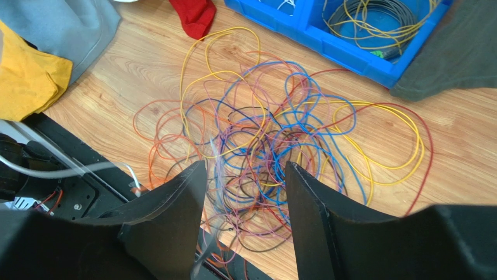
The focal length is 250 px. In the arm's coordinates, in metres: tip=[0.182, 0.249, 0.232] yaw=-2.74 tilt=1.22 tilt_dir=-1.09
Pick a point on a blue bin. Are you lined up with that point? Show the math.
Blue bin: at (296, 21)
Spot straight below the gripper: (280, 199)
Gap right in the picture ≈ 0.040 m
Gap up in the picture ≈ 0.240 m
Picture right, in the arm's axes = (cos(yaw), sin(yaw)) = (cos(-2.74), sin(-2.74)) = (-0.920, -0.391)
Picture up, in the arm's axes = (-sin(yaw), cos(yaw)) = (0.391, -0.920)
Move = gap right · picture right + gap up · picture up = 0.040 · (-0.920, -0.391) + 0.240 · (0.391, -0.920) = (0.057, -0.236) m
New position = tip + move = (0.182, 0.249) + (0.057, -0.236) = (0.239, 0.013) m
Length of the move = √(0.057² + (-0.236)²) = 0.243 m
Lined up (within 0.02 m)? 0.243 ≥ 0.02, so no
